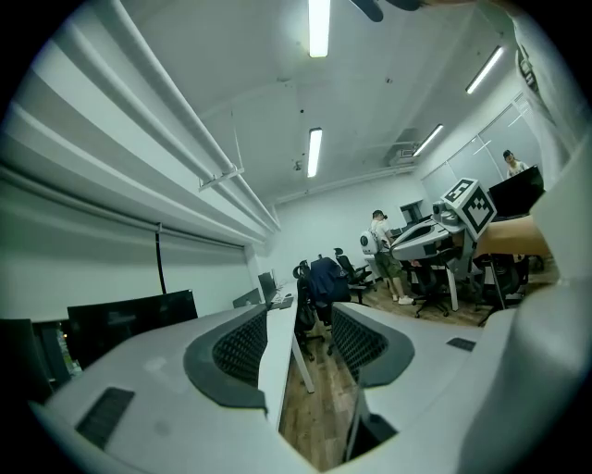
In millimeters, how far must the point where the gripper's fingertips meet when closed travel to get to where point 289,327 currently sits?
1043

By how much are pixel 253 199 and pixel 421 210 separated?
5346 mm

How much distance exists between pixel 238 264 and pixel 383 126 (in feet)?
13.897

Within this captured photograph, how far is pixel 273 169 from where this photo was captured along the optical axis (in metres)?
3.007

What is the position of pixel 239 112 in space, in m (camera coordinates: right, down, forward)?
(-0.838, -1.761, 1.519)

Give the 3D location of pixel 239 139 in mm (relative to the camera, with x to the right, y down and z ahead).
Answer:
(-981, -1613, 1960)

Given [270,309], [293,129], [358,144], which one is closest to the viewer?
[270,309]

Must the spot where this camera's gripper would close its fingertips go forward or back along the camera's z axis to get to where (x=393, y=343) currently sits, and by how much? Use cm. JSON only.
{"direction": "back", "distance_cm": 5.9}

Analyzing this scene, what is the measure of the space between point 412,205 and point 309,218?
3.658 metres

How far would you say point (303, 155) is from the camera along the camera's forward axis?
2853mm

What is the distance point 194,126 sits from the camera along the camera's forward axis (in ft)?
1.758

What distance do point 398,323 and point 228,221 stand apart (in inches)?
79.81

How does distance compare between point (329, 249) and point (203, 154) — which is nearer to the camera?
point (203, 154)

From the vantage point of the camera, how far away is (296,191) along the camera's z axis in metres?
3.515

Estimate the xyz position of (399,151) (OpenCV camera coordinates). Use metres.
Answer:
(2.942, -2.465, 3.177)

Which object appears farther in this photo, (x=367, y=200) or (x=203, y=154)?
(x=367, y=200)

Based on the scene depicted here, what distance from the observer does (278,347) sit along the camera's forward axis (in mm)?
683

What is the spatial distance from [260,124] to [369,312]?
262.4 centimetres

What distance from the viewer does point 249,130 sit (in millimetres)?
1870

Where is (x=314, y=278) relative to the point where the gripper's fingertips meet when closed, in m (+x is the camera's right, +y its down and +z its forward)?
(0.221, 0.519, 1.725)

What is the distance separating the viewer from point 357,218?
3.603 m

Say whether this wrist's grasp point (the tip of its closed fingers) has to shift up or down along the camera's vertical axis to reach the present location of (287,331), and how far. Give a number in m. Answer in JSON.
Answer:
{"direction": "down", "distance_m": 0.621}

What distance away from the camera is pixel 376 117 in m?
2.165

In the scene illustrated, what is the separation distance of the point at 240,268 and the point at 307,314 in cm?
132.1

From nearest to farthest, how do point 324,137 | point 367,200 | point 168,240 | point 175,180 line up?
point 175,180, point 168,240, point 324,137, point 367,200

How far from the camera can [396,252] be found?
0.214m

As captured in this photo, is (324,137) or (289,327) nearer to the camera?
(289,327)
